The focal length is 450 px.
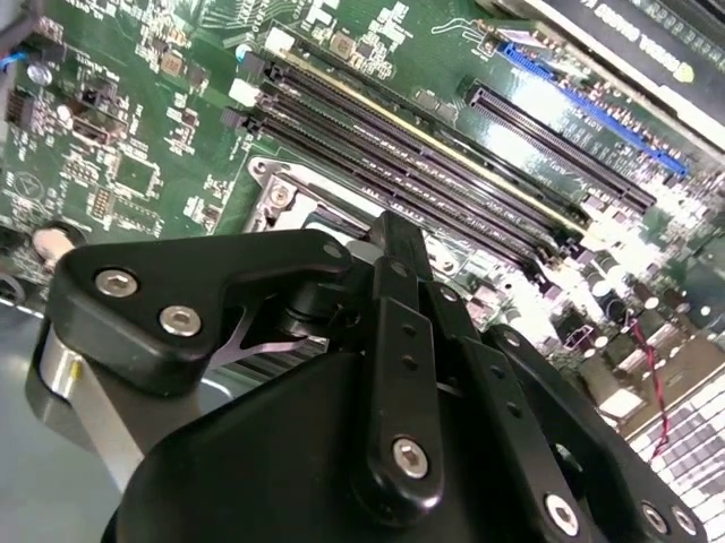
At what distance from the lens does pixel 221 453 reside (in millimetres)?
61

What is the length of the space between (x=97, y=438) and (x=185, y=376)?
0.02 meters

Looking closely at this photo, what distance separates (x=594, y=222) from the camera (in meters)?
0.18

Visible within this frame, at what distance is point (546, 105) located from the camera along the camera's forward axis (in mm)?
173

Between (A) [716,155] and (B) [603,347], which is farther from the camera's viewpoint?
(B) [603,347]

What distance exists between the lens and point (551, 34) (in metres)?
0.10

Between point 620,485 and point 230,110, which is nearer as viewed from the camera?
point 620,485

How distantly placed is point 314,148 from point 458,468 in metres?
0.14

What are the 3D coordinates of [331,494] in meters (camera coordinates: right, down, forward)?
(-0.004, 0.032, 0.063)

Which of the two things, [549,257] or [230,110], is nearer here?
[230,110]

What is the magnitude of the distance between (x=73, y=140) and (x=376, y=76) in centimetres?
12.8

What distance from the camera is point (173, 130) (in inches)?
7.14

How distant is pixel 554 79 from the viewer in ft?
0.52

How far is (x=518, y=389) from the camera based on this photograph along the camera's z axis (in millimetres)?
92

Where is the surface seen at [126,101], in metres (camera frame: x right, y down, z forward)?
(-0.093, -0.066, 0.176)

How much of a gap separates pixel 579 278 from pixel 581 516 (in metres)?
0.17

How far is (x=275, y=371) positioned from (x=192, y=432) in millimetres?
188

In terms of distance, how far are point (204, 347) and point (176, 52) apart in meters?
0.14

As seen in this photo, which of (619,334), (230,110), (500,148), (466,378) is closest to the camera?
(466,378)

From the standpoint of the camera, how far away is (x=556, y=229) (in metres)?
0.19

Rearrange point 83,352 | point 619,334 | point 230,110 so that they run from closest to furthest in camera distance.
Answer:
point 83,352
point 230,110
point 619,334

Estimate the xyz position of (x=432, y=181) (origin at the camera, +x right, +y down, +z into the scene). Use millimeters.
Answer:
(29, -36, 186)

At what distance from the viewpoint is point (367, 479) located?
0.203ft
